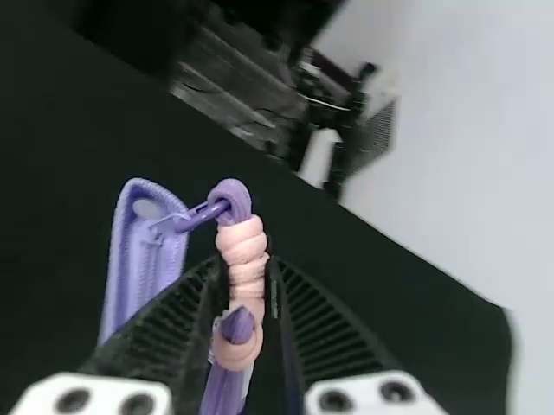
(1) Pixel (28, 195) — depth? Roughly is fine.
Solution: 33 centimeters
(2) I want the one farther from the camera, pixel (61, 100) or pixel (275, 191).
Solution: Pixel (275, 191)
(3) How far is pixel (399, 352) from me, looking through this camera? Roughly is fine.
Solution: 46 centimeters
